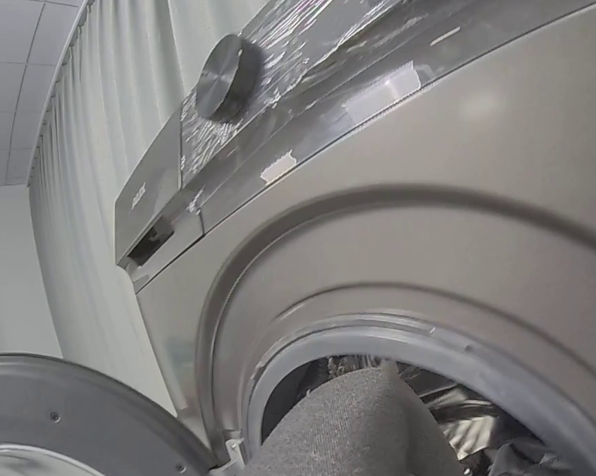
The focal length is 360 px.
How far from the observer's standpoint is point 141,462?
290 mm

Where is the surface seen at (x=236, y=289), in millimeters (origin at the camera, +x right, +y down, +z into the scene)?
(-48, 39, 276)

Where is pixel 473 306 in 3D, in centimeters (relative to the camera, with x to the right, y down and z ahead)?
(8.1, 3.1, 15.0)

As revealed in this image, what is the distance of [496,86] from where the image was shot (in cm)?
12.5

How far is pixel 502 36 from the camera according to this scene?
119mm

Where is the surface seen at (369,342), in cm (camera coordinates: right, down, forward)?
(3.9, 5.7, 18.7)

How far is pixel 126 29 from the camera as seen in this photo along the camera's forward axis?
1.593 meters

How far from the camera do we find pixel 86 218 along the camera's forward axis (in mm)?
2125

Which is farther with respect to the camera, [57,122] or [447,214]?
[57,122]

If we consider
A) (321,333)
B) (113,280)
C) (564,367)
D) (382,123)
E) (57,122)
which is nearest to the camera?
(564,367)

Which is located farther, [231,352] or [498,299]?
[231,352]

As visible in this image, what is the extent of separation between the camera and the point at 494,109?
12.7cm

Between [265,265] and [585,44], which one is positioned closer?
[585,44]

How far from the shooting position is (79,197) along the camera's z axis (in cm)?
220.3

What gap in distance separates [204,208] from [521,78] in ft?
0.741

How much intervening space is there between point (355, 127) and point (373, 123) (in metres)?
0.011

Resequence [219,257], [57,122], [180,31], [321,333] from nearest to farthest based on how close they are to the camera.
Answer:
1. [321,333]
2. [219,257]
3. [180,31]
4. [57,122]

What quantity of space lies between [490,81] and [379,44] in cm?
5.6

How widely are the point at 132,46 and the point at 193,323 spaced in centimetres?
170.7

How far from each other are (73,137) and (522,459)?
109.91 inches

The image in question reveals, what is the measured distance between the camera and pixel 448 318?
6.30 inches

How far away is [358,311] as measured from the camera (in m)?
0.199
